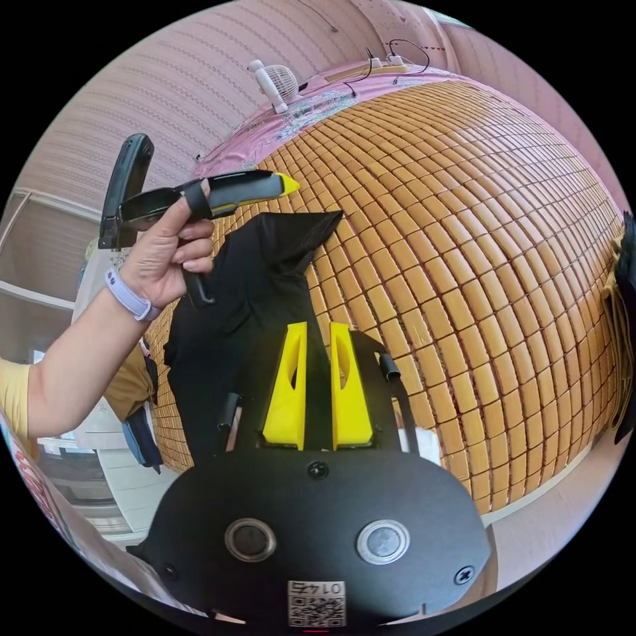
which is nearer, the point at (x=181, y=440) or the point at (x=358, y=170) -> The point at (x=358, y=170) is the nearer one.
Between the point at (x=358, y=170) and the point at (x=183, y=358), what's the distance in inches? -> About 21.2 inches.
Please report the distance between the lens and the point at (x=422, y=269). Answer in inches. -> I'd say 6.8 inches.
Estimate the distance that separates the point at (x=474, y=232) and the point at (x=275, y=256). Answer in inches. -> My estimate is 10.6 inches.
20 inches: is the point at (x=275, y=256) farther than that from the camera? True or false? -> false
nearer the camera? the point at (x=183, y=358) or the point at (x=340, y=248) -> Pretty sure it's the point at (x=340, y=248).
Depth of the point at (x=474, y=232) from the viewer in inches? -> Maybe 5.7 inches.
